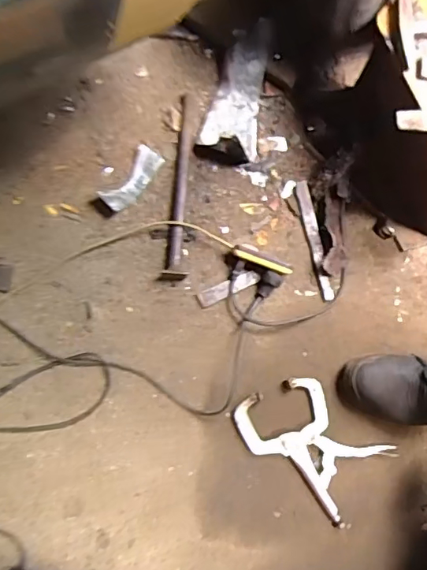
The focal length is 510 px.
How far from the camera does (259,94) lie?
1019 millimetres

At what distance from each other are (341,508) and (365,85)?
0.806 meters

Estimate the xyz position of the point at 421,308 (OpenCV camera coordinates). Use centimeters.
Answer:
(39.3, 4.5, 96.5)

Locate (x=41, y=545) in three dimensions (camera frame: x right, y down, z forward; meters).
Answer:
(-0.292, 0.442, 0.855)

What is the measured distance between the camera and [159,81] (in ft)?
3.348

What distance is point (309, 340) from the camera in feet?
3.096

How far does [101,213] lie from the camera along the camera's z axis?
961mm

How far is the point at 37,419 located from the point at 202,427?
29.2 centimetres

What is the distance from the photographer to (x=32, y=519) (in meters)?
0.865

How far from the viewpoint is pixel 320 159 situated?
100.2 cm

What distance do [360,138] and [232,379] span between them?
53.1cm

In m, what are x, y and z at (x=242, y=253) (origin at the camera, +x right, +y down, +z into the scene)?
(0.052, -0.057, 0.913)

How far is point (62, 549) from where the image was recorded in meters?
0.856

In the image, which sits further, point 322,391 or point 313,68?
point 313,68

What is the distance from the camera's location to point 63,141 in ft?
3.230

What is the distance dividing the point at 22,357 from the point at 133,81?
0.578 m

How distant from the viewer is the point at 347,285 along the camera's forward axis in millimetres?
967

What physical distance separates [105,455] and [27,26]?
0.708 metres

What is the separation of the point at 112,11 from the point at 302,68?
68.8 centimetres

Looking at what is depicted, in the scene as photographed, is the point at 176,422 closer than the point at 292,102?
Yes

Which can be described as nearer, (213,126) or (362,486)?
(362,486)
